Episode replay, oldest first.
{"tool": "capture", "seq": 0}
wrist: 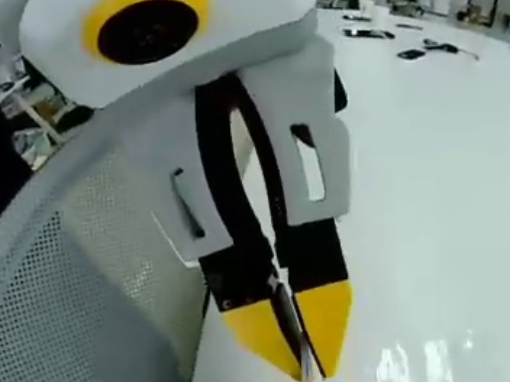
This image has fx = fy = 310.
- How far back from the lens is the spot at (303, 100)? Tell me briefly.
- It's roughly 9.7 cm from the lens.
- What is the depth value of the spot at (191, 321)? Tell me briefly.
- That's 24.9 cm.
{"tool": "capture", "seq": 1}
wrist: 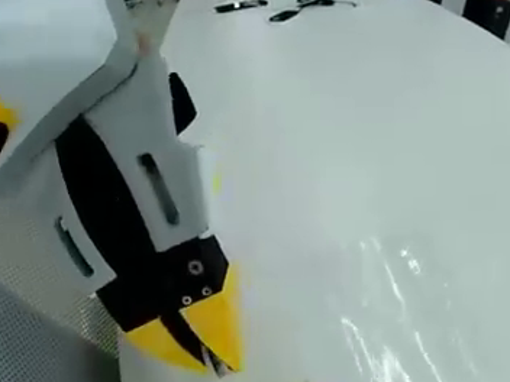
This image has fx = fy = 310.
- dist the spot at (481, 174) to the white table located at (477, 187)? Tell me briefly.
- Around 3.1 cm, point to point.
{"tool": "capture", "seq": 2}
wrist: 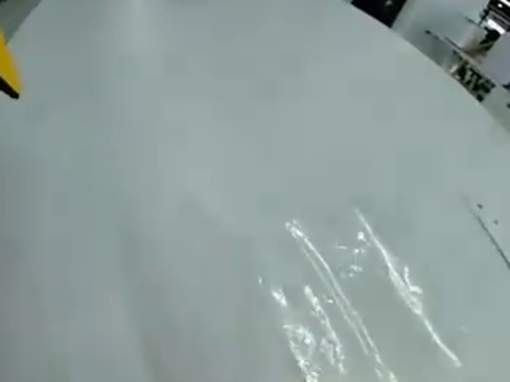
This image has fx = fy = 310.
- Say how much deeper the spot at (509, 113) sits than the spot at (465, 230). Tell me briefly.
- The spot at (509, 113) is 105.3 cm farther back.
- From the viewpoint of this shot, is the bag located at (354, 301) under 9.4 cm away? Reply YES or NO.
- NO
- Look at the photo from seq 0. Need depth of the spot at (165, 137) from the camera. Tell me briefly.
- About 10.6 cm from the camera.
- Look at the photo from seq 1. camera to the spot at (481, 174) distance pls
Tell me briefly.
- Depth: 31.4 cm.
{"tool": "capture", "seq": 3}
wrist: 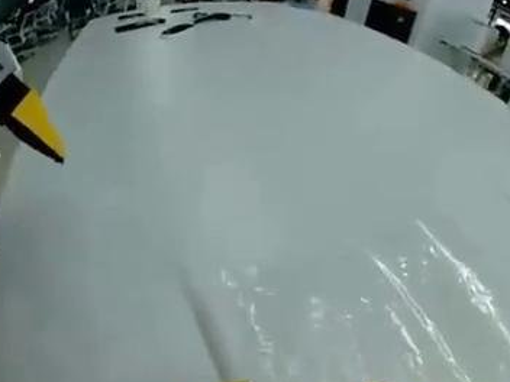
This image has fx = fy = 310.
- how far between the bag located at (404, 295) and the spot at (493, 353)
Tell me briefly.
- The distance is about 9.1 cm.
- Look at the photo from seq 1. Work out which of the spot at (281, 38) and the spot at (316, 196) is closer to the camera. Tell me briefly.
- The spot at (316, 196) sits closer.
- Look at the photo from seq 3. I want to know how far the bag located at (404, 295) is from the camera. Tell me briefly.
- Depth: 19.6 cm.
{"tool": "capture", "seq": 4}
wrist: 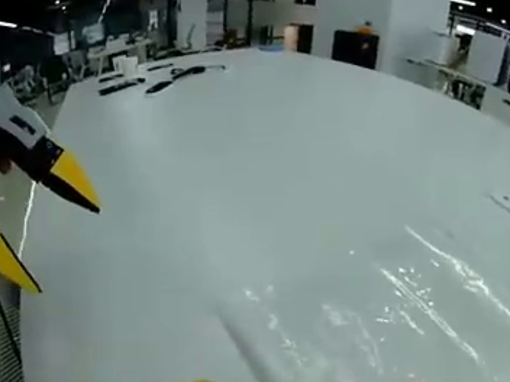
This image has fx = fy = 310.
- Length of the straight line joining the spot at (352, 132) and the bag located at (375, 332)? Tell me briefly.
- Approximately 40.1 cm.
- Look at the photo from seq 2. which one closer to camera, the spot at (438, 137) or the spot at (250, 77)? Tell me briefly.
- That would be the spot at (250, 77).
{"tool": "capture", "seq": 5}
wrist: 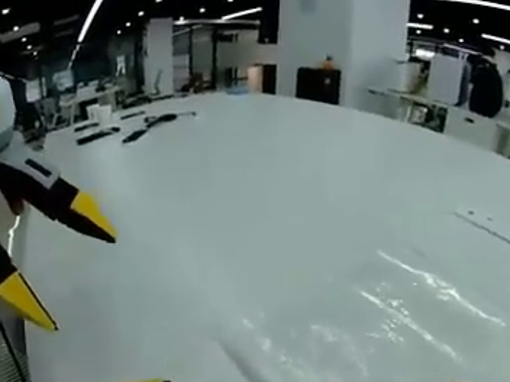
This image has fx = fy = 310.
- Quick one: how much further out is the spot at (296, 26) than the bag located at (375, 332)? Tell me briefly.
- Estimated 230.1 cm.
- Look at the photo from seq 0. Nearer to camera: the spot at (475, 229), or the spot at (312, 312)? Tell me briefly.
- The spot at (312, 312) is in front.
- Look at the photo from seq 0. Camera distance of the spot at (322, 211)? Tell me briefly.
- Close to 10.2 cm.
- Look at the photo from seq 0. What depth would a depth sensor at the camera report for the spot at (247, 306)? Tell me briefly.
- The depth is 11.3 cm.
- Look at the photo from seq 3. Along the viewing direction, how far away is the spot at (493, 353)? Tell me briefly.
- I'd estimate 15.5 cm.
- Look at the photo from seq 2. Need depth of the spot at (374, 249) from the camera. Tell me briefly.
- Roughly 24.2 cm.
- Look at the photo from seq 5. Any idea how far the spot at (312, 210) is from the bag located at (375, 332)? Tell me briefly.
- About 22.0 cm, straight-line.
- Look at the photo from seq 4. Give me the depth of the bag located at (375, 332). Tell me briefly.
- The camera is 19.4 cm from the bag located at (375, 332).
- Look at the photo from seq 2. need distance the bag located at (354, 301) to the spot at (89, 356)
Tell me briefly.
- Best guess: 18.2 cm.
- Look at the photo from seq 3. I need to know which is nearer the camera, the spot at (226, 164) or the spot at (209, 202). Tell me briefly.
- It looks like the spot at (209, 202) is nearer.
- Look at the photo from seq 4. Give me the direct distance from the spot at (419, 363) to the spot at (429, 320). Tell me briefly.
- I'd say 4.3 cm.
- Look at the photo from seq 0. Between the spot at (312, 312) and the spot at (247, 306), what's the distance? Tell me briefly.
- ~2.5 cm
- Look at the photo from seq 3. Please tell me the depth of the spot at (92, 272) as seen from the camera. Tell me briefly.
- That's 19.3 cm.
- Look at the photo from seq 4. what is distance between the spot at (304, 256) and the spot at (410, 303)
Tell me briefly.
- My estimate is 10.1 cm.
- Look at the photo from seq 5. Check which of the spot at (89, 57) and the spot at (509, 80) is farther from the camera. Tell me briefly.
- The spot at (89, 57) is farther.
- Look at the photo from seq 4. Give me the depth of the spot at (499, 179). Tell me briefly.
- 41.0 cm or so.
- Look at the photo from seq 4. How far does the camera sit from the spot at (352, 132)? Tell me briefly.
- Roughly 52.4 cm from the viewpoint.
